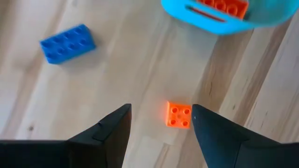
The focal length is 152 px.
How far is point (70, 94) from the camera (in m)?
0.221
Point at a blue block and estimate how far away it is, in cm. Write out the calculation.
Position in the image: (67, 44)
Edges: (62, 32), (73, 57)
Apparent size = sqrt((73 - 62)**2 + (57 - 32)**2) = 27 px
Physical size ~ 3.6 cm
Depth = focal length * physical size / apparent size = 152 * 3.6 / 27 = 20.3 cm
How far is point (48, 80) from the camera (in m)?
0.220
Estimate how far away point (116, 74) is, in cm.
22.0
